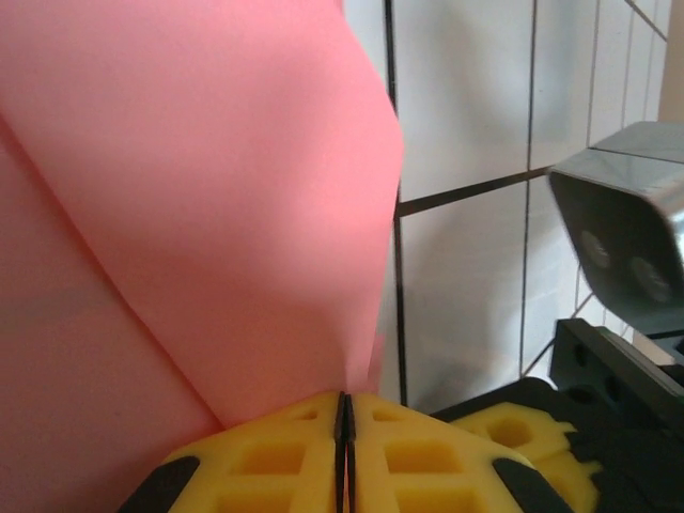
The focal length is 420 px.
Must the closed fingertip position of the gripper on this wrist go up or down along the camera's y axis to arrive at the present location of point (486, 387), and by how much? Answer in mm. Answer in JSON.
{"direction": "down", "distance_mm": 20}

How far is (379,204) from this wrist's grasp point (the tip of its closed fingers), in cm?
4.9

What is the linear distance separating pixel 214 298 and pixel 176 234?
0.043 ft

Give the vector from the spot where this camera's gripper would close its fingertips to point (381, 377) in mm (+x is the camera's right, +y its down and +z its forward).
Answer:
(10, -1, 24)

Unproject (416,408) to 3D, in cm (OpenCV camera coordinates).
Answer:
(2.4, 4.8, 13.5)

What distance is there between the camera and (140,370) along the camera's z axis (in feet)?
0.220

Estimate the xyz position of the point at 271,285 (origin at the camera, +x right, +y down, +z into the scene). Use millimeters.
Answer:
(-13, 5, 82)

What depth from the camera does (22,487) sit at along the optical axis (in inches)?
2.24

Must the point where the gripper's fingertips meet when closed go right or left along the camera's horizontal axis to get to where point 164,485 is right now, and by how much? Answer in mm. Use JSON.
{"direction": "left", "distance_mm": 26}

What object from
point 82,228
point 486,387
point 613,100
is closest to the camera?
point 82,228

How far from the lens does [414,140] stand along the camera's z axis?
0.379ft

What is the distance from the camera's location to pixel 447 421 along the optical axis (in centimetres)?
11.8

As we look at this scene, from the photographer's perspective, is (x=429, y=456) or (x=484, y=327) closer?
(x=429, y=456)

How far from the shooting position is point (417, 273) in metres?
0.125

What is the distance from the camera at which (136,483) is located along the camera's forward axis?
0.069 metres

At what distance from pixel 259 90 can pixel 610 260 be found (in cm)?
8.1

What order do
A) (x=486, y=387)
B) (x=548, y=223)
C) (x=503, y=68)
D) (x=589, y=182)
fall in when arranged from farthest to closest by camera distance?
(x=548, y=223) → (x=486, y=387) → (x=503, y=68) → (x=589, y=182)

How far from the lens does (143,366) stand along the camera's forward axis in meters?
0.067

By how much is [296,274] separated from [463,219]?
3.05 inches

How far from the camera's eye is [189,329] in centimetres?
7.2

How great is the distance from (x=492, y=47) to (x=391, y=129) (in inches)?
2.69

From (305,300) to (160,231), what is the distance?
3.4 centimetres

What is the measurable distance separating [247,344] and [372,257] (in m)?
0.038

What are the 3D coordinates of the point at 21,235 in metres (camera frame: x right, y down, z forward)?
(-0.041, -0.003, 0.053)

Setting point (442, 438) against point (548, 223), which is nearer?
point (442, 438)

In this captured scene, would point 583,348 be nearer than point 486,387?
Yes

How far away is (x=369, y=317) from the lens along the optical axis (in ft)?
0.344
